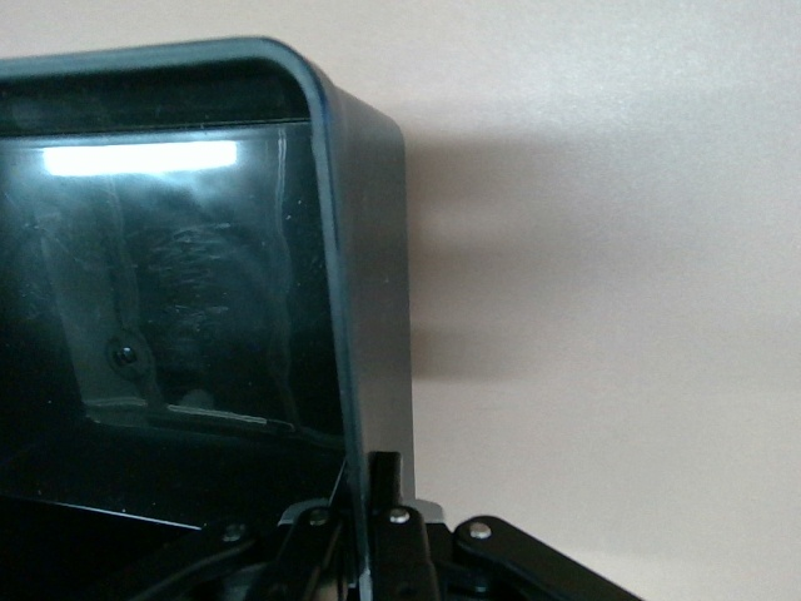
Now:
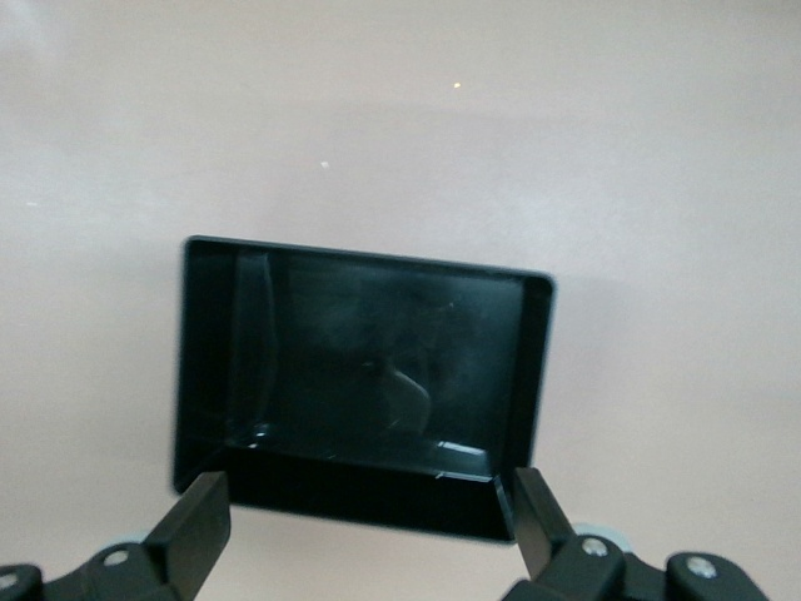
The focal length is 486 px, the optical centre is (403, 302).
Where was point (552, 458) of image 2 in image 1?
[583, 465]
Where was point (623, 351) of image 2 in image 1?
[728, 257]
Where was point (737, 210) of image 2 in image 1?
out of view
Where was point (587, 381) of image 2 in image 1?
[647, 325]
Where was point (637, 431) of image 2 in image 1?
[757, 414]
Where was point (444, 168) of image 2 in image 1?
out of view
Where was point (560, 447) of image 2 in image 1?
[596, 446]
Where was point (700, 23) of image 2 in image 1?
out of view
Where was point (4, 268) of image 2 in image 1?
out of view
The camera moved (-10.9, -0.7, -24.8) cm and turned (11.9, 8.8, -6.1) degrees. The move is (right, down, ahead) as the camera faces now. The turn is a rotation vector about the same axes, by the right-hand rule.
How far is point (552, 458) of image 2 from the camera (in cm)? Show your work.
Match in image 1: (583, 465)
Lens distortion: small
With the camera's turn undone = (583, 465) rotated by (-11.9, -8.8, 6.1) degrees = (491, 593)
Shift in y = 593 - 458 = 135 px
Pixels from centre = 593 - 302 = 291 px
Depth = (focal length × move down - pixels from centre × move ahead) / shift = (486 × (-0.7) - 291 × (-24.8)) / 135 = (-340.2 - (-7216.8)) / 135 = 6876.6 / 135 = 50.9 cm
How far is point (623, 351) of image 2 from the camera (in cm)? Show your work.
Match in image 1: (728, 257)
Lens distortion: small
With the camera's turn undone = (728, 257) rotated by (-11.9, -8.8, 6.1) degrees = (629, 386)
Shift in y = 386 - 351 = 35 px
Pixels from centre = 386 - 302 = 84 px
Depth = (focal length × move down - pixels from centre × move ahead) / shift = (486 × (-0.7) - 84 × (-24.8)) / 35 = (-340.2 - (-2083.2)) / 35 = 1743 / 35 = 49.8 cm
